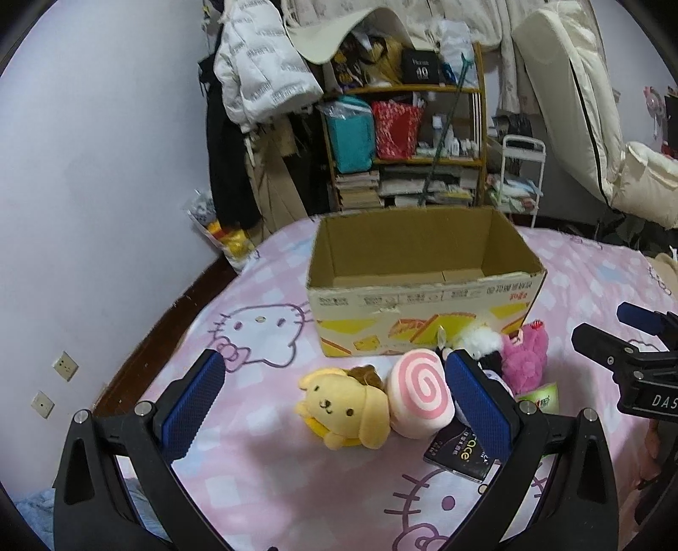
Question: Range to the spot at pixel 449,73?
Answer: ~29.2in

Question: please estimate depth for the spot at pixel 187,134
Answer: ~36.5in

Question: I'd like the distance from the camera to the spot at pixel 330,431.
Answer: ~7.9in

